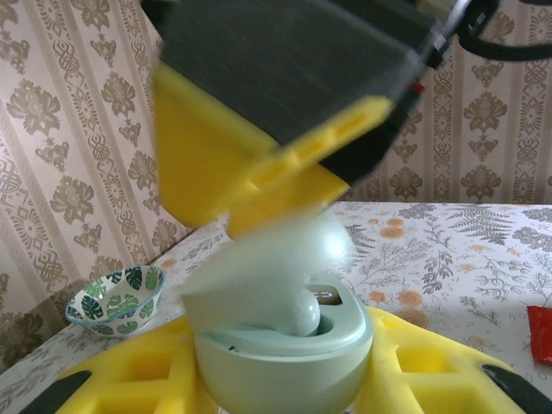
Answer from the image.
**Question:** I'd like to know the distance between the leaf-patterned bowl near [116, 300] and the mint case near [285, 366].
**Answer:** Roughly 0.494 m.

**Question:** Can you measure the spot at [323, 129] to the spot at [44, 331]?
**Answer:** Roughly 0.557 m.

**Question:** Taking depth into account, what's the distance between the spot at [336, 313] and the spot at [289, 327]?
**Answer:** Roughly 0.013 m.

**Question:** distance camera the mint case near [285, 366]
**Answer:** Roughly 0.057 m.

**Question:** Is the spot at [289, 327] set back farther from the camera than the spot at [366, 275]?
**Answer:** No.

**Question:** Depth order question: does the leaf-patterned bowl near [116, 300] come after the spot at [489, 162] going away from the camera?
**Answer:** No.

